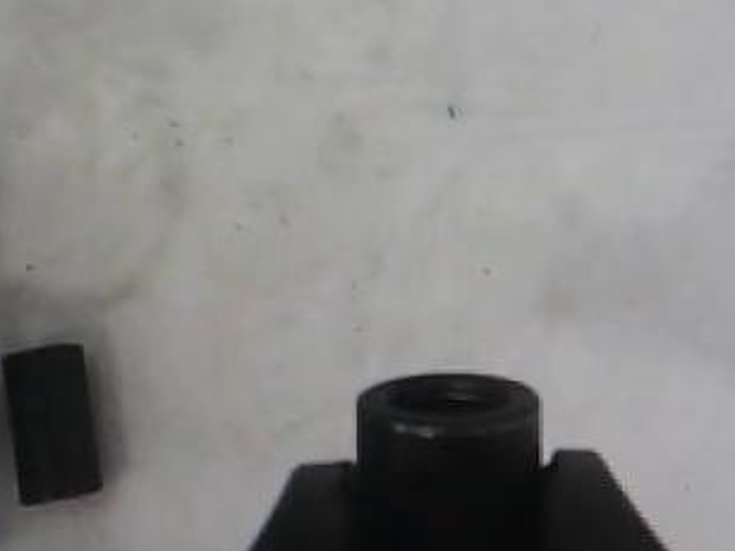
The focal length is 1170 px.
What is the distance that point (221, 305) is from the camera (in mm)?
269

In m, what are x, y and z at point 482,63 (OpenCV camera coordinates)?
(0.026, -0.048, 0.264)

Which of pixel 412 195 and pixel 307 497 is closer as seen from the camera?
pixel 307 497

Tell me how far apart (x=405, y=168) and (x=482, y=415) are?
16.0 cm

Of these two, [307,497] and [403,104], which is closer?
[307,497]

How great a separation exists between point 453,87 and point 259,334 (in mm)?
71

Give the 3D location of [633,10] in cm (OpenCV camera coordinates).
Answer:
(6.0, -6.0, 26.0)

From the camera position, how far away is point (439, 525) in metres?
0.106

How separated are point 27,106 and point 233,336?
2.82 inches

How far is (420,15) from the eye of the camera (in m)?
0.265

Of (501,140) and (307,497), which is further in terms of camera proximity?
(501,140)

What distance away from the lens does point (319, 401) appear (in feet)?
0.874

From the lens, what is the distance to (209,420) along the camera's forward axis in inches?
10.59

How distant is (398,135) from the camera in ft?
0.871

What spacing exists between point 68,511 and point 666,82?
165mm

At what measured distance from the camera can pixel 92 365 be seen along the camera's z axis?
0.272 metres

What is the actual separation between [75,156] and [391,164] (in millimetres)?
73

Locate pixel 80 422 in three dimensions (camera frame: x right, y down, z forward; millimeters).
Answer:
(-63, 32, 267)

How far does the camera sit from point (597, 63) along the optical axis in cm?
26.1

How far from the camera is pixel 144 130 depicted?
0.272m

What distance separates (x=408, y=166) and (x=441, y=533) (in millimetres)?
166
